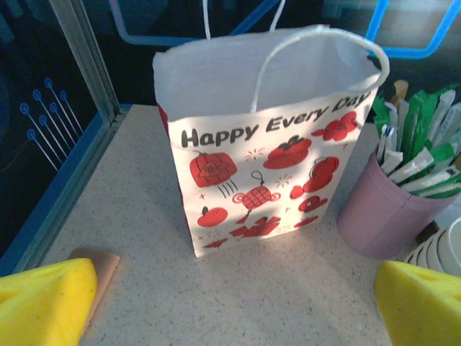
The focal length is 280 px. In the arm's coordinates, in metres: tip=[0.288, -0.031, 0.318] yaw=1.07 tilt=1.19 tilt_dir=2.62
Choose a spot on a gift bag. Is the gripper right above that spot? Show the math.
Gift bag: pixel (264, 111)
Going straight down, the gripper lands: below the image
Offset right in the image ≈ 0.026 m
Offset up in the image ≈ 0.152 m
Image right, in the arm's axes = (cos(yaw), sin(yaw)) = (cos(1.07), sin(1.07)) = (0.480, 0.877)
Image up, in the arm's axes = (-sin(yaw), cos(yaw)) = (-0.877, 0.480)
Move = offset right · image right + offset up · image up = 0.026 · (0.480, 0.877) + 0.152 · (-0.877, 0.480) = (-0.121, 0.096) m
Target = tip + move = (0.288, -0.031) + (-0.121, 0.096) = (0.167, 0.065) m
Length of the move = √((-0.121)² + 0.096²) = 0.154 m
Lined up (within 0.02 m)? 0.154 ≥ 0.02, so no
